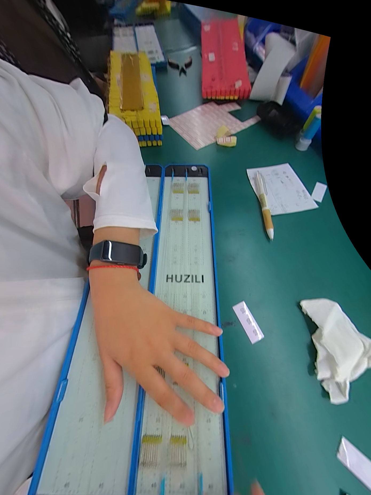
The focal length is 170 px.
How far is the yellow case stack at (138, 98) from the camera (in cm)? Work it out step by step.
Edges: (126, 52), (140, 146)
Actual size across the line of sight ~ 22.8 cm
Apparent size = sqrt((140 - 126)**2 + (146 - 52)**2) = 95 px
Distance from the camera = focal length * actual size / apparent size = 170 * 22.8 / 95 = 40.8 cm
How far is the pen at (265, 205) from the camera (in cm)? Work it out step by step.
Edges: (257, 171), (272, 240)
Actual size across the line of sight ~ 12.3 cm
Apparent size = sqrt((272 - 257)**2 + (240 - 171)**2) = 71 px
Distance from the camera = focal length * actual size / apparent size = 170 * 12.3 / 71 = 29.5 cm
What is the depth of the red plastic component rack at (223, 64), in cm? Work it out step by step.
Edges: (225, 19), (226, 100)
Actual size across the line of sight ~ 21.3 cm
Apparent size = sqrt((226 - 225)**2 + (100 - 19)**2) = 81 px
Distance from the camera = focal length * actual size / apparent size = 170 * 21.3 / 81 = 44.7 cm
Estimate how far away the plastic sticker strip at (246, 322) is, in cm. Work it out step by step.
Edges: (238, 303), (258, 341)
Actual size across the line of sight ~ 5.5 cm
Apparent size = sqrt((258 - 238)**2 + (341 - 303)**2) = 43 px
Distance from the camera = focal length * actual size / apparent size = 170 * 5.5 / 43 = 21.7 cm
